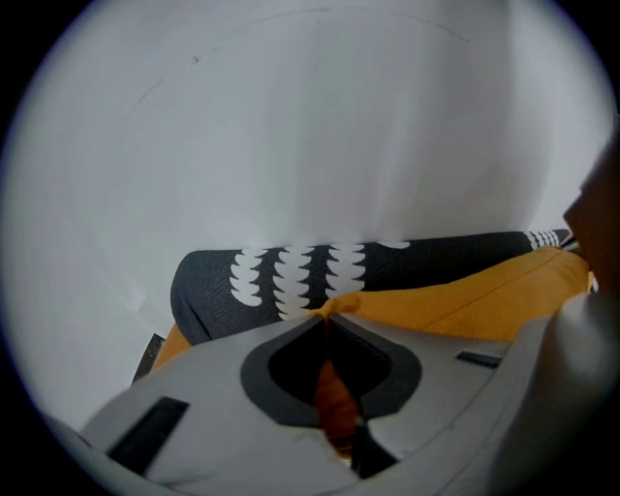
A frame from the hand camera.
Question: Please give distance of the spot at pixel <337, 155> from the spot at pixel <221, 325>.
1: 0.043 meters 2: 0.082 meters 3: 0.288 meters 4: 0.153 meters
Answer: 3

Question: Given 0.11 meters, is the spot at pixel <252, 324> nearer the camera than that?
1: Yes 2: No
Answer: 2

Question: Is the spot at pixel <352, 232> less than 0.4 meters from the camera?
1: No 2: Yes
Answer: 2

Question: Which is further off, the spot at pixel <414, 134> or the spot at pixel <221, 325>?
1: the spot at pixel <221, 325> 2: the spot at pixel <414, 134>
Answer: 1

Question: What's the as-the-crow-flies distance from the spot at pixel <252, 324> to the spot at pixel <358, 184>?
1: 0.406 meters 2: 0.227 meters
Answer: 2

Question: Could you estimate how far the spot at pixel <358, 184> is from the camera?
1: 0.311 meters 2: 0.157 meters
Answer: 2

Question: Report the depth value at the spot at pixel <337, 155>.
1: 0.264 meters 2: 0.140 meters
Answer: 2

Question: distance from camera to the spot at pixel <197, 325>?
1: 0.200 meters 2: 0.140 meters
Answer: 1

